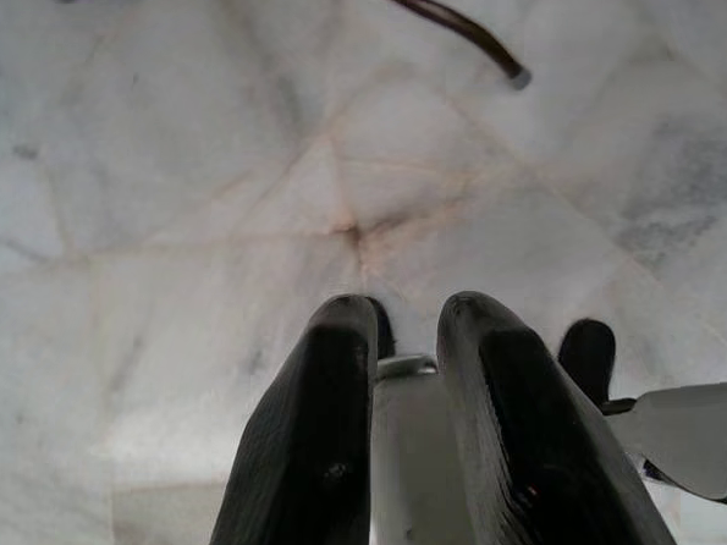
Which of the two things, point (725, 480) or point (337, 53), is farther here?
point (337, 53)

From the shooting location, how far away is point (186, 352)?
2.186 ft

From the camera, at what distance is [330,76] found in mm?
673

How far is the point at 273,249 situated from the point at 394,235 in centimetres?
16.2

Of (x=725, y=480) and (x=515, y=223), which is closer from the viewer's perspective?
(x=725, y=480)

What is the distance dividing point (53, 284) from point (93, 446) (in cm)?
22.6

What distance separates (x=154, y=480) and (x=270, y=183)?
42.6 cm

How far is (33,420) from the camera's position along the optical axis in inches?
26.44

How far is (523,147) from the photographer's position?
0.663 metres

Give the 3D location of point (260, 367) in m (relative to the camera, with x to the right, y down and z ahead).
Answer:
(-0.136, 0.126, 0.662)

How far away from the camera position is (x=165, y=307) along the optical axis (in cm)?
66.9

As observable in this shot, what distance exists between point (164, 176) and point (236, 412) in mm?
332

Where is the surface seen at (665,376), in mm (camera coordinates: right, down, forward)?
(401, 139, 648)

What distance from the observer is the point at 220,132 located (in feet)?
2.212

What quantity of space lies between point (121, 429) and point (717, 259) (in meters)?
0.832

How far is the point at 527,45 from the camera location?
670 millimetres

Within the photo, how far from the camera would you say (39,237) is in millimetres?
679

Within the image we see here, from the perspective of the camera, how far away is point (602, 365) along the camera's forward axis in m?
0.643

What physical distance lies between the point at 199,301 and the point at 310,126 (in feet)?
0.912

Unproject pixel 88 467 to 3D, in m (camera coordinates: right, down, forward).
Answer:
(-0.369, 0.262, 0.666)

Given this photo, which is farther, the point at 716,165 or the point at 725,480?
the point at 716,165
